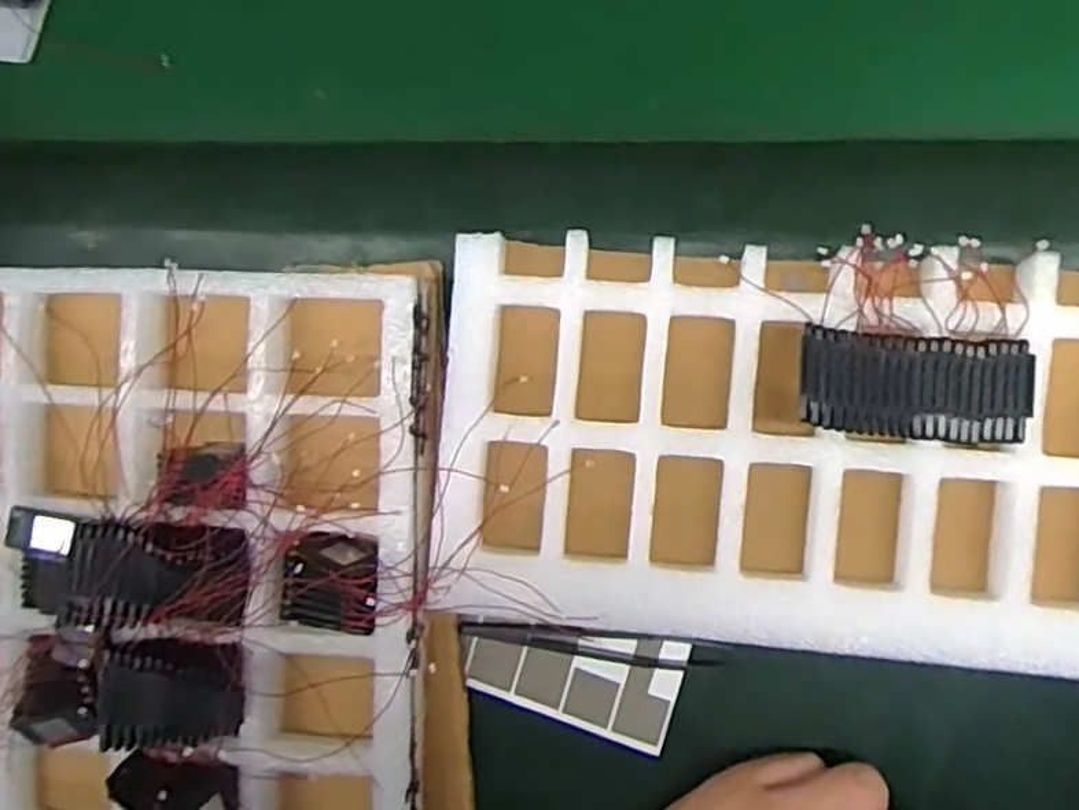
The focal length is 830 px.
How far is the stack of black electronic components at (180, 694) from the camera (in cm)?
33.4
